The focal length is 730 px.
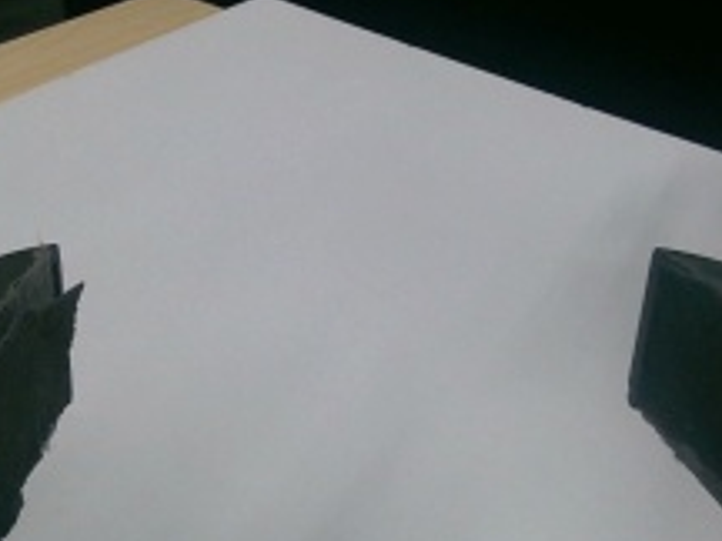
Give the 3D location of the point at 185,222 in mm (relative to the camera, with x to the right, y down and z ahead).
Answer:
(-81, -22, 327)

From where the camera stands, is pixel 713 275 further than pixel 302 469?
No

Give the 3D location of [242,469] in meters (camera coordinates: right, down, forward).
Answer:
(-0.039, 0.065, 0.236)

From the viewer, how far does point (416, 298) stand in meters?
0.313

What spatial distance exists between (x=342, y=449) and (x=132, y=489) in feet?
0.231

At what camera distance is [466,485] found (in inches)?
9.74

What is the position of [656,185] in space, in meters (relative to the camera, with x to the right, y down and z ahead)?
(0.162, -0.047, 0.416)

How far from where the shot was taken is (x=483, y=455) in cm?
25.8

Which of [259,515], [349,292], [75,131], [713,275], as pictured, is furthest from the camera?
[75,131]

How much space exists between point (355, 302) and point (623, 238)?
149 mm

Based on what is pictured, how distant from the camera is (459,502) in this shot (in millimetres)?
242

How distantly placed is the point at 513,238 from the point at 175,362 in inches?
6.89

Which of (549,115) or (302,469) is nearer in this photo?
(302,469)

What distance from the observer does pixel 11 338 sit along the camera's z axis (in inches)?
2.99

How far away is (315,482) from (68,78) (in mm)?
297

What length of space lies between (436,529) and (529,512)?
3.3 centimetres

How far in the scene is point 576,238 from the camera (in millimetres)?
364

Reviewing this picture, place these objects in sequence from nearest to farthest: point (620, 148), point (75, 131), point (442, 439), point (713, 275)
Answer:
1. point (713, 275)
2. point (442, 439)
3. point (75, 131)
4. point (620, 148)

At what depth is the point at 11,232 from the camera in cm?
30.2

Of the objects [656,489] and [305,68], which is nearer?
[656,489]

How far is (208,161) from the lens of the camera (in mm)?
367

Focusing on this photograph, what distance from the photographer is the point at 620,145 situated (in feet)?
1.455
